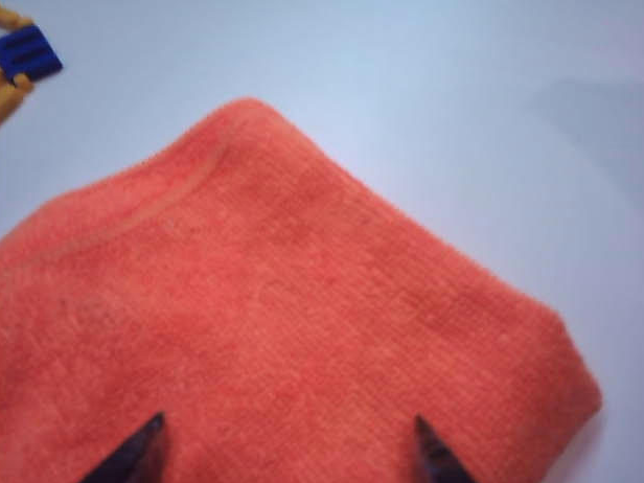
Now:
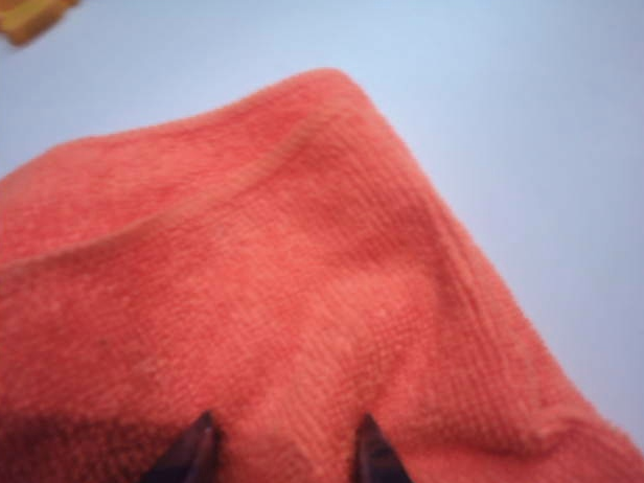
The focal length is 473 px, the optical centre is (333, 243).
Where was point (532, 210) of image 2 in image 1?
[406, 150]
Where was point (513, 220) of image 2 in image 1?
[392, 160]
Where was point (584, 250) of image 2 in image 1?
[450, 169]
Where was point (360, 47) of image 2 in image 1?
[257, 66]
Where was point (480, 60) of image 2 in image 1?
[353, 53]
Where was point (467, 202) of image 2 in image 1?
[355, 156]
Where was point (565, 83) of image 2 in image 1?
[423, 54]
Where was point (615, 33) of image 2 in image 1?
[461, 7]
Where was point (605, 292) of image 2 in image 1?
[469, 194]
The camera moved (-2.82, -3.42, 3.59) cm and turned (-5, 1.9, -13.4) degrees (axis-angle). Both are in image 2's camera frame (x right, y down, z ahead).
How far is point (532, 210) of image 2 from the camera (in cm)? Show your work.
In image 1: (406, 150)
Lens distortion: small
Without the rotation = (406, 150) rotated by (5, -1.9, 13.4) degrees = (416, 125)
Disparity in x = 416 − 532 = -116 px
Pixels from centre = 416 − 333 = 83 px
Depth = (focal length × move right − pixels from centre × move ahead) / disparity = (473 × (-2.82) − 83 × 3.59) / (-116) = (-1333.86 − 297.97) / (-116) = -1631.83 / (-116) = 14.1 cm
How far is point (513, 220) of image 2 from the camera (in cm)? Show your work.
In image 1: (392, 160)
Lens distortion: small
Without the rotation = (392, 160) rotated by (5, -1.9, 13.4) degrees = (400, 132)
Disparity in x = 400 − 513 = -113 px
Pixels from centre = 400 − 333 = 67 px
Depth = (focal length × move right − pixels from centre × move ahead) / disparity = (473 × (-2.82) − 67 × 3.59) / (-113) = (-1333.86 − 240.53) / (-113) = -1574.39 / (-113) = 13.9 cm
